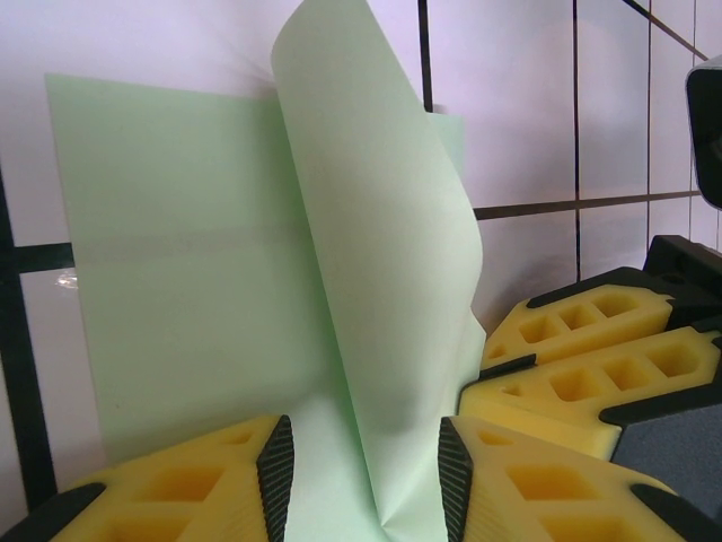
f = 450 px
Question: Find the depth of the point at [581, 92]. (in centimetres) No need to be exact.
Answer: 19 centimetres.

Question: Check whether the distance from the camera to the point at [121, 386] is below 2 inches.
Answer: No.

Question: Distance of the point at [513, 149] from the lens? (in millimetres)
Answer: 157 millimetres.

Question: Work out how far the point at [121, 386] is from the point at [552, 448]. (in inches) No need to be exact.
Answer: 3 inches.

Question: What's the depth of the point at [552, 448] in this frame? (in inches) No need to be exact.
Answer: 3 inches.

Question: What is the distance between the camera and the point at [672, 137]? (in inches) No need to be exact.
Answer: 11 inches.

